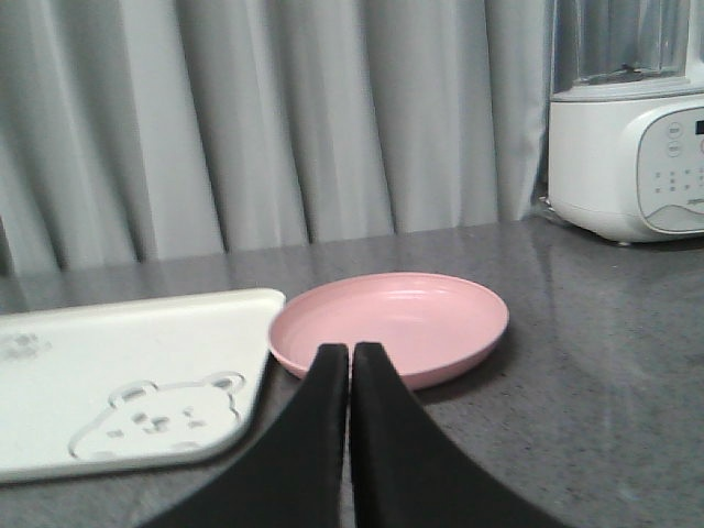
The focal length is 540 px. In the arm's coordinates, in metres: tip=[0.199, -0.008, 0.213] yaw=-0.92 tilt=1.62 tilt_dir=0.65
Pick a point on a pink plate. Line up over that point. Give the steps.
Pink plate: at (436, 323)
Going straight down, the gripper lands: below the picture
Offset right in the picture ~ 0.055 m
Offset up in the picture ~ 0.328 m
Picture right, in the arm's axes = (cos(yaw), sin(yaw)) = (cos(-0.92), sin(-0.92)) = (0.606, -0.796)
Picture up, in the arm's axes = (-sin(yaw), cos(yaw)) = (0.796, 0.606)
Move = offset right * picture right + offset up * picture up = 0.055 * (0.606, -0.796) + 0.328 * (0.796, 0.606) = (0.294, 0.155) m
Goal = tip + move = (0.199, -0.008) + (0.294, 0.155) = (0.493, 0.147) m
Length of the move = sqrt(0.294**2 + 0.155**2) = 0.332 m
Lined up before moving (within 0.02 m)? 0.332 >= 0.02, so no
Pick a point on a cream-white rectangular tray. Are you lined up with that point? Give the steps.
Cream-white rectangular tray: at (140, 384)
Going straight down, the gripper lands: below the picture
Offset right in the picture ~ -0.190 m
Offset up in the picture ~ 0.279 m
Picture right, in the arm's axes = (cos(yaw), sin(yaw)) = (cos(-0.92), sin(-0.92)) = (0.606, -0.796)
Picture up, in the arm's axes = (-sin(yaw), cos(yaw)) = (0.796, 0.606)
Move = offset right * picture right + offset up * picture up = -0.190 * (0.606, -0.796) + 0.279 * (0.796, 0.606) = (0.107, 0.320) m
Goal = tip + move = (0.199, -0.008) + (0.107, 0.320) = (0.306, 0.312) m
Length of the move = sqrt(0.107**2 + 0.320**2) = 0.337 m
Lined up (within 0.02 m)? 0.337 >= 0.02, so no
